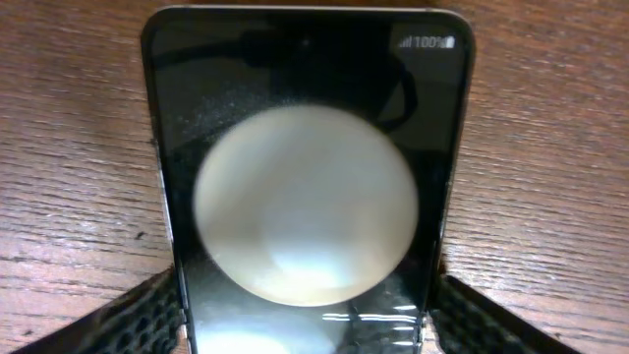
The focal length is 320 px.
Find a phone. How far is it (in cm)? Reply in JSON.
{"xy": [241, 60], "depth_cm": 7.3}
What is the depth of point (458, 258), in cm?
9.3
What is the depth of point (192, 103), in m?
0.077
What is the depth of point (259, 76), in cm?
7.5
